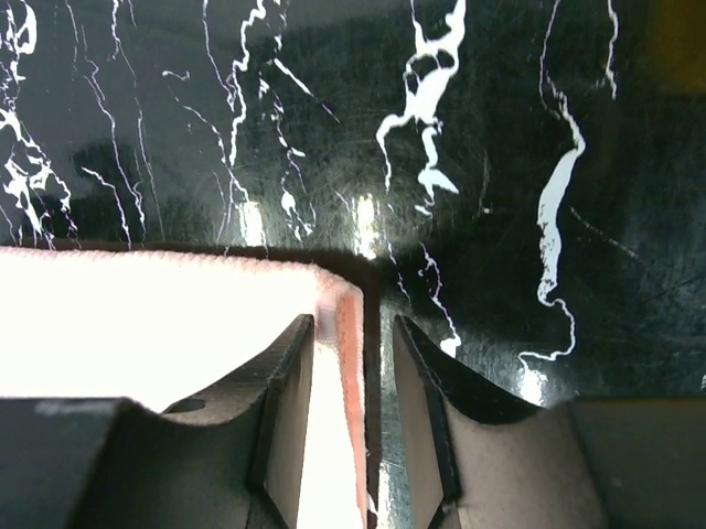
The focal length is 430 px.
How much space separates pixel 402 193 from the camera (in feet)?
0.483

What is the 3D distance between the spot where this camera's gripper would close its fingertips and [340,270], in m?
0.025

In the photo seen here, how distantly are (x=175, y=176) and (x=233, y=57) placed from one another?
56mm

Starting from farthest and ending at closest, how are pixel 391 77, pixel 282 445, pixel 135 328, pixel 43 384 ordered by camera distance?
pixel 43 384
pixel 135 328
pixel 391 77
pixel 282 445

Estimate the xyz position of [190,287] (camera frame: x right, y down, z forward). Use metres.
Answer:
(-0.071, 0.008, 0.182)

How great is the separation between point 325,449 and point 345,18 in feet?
0.523

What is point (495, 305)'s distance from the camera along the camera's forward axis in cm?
14.6

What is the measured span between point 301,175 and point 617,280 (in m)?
0.110

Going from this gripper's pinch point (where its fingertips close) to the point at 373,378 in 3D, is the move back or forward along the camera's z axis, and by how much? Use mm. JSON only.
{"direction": "forward", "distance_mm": 25}

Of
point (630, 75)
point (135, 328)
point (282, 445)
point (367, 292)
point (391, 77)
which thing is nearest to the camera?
point (282, 445)

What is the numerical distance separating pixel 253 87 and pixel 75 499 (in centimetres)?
15.3

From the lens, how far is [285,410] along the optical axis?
8.7 cm

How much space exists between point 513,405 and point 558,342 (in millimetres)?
78

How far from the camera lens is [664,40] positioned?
10.9cm

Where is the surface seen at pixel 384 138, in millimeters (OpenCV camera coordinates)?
(9, -44, 144)

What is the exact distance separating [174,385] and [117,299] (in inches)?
1.92

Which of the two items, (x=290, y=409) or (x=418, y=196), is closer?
(x=290, y=409)

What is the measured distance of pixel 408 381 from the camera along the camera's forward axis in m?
0.105

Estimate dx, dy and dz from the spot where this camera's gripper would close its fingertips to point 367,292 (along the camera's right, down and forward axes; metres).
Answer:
(0.006, -0.011, 0.014)

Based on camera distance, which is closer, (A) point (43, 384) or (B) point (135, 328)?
(B) point (135, 328)

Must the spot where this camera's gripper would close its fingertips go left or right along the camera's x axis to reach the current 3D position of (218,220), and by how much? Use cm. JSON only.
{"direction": "left", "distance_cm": 5.6}

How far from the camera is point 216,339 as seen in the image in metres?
0.182

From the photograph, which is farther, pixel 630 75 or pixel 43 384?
pixel 43 384

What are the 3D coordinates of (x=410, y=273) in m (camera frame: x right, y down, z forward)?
(0.019, 0.002, 0.155)

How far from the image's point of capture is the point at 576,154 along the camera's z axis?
12.4 cm

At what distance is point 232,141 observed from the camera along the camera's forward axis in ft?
0.548

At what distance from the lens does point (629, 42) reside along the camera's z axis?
0.366ft
